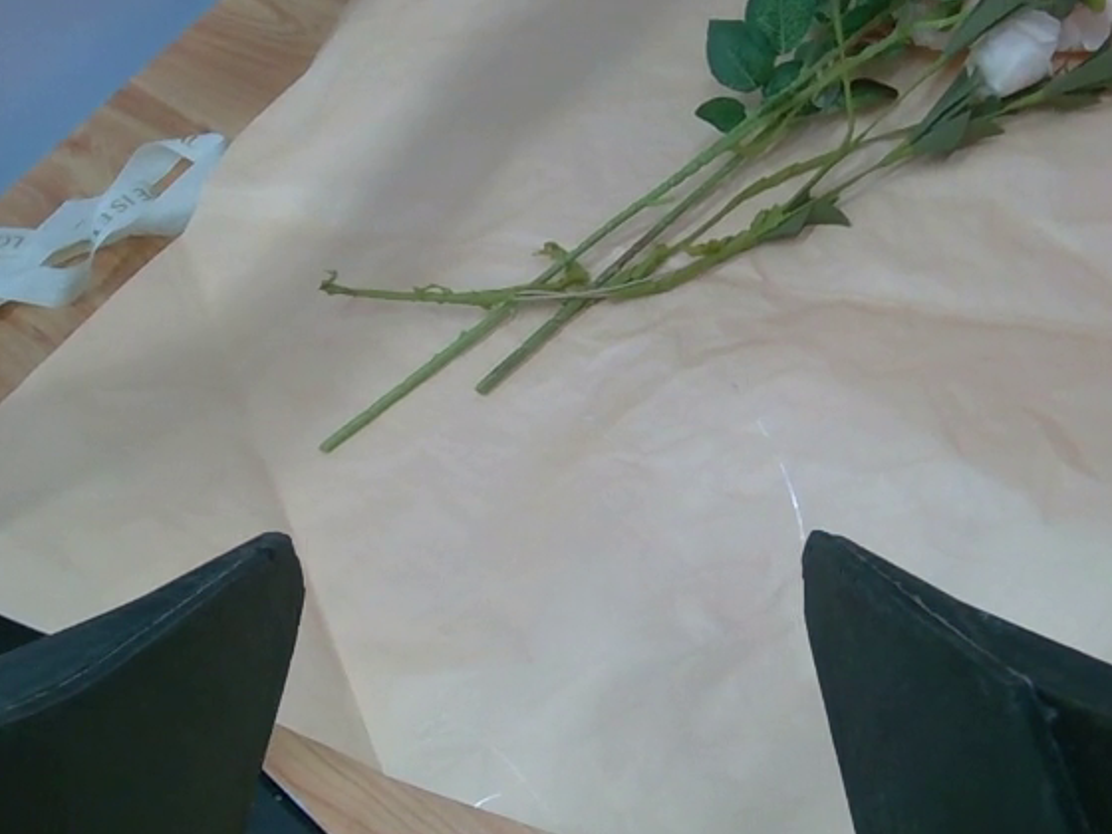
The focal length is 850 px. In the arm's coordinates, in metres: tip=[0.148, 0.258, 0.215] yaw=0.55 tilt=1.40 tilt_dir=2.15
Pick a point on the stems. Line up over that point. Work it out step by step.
Stems: at (592, 277)
Where the gripper would land: (658, 760)
Error right in the image ≈ -0.018 m
Error up in the image ≈ 0.237 m
Image right, in the arm's axes = (cos(yaw), sin(yaw)) = (cos(0.55), sin(0.55)) = (0.853, 0.523)
Image up, in the arm's axes = (-sin(yaw), cos(yaw)) = (-0.523, 0.853)
Move = error right × image right + error up × image up = -0.018 × (0.853, 0.523) + 0.237 × (-0.523, 0.853) = (-0.139, 0.193) m
New position = tip + move = (0.148, 0.258) + (-0.139, 0.193) = (0.009, 0.451) m
Distance to move = √((-0.139)² + 0.193²) = 0.238 m
Lined up before moving (within 0.02 m)? 0.238 ≥ 0.02, so no
